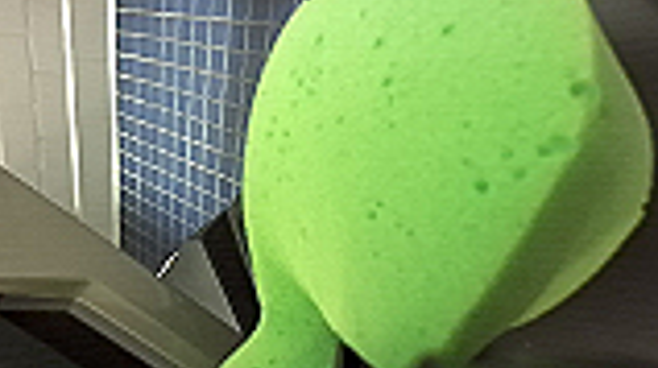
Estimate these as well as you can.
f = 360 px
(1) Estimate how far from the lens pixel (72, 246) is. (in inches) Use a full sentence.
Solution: The camera is separated from pixel (72, 246) by 7.3 inches.
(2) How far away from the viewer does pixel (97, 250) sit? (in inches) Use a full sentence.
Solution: Pixel (97, 250) lies at roughly 7.5 inches from the camera.
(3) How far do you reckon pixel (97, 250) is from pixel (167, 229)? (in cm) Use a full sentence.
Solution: The Euclidean distance from pixel (97, 250) to pixel (167, 229) measures 79.5 centimeters.
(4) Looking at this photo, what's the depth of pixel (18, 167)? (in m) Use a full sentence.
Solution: In this image, the depth of pixel (18, 167) is roughly 0.831 meters.
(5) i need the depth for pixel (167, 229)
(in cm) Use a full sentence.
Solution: Looking through the camera, pixel (167, 229) is about 92.6 centimeters away.
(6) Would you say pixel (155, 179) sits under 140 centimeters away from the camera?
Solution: yes
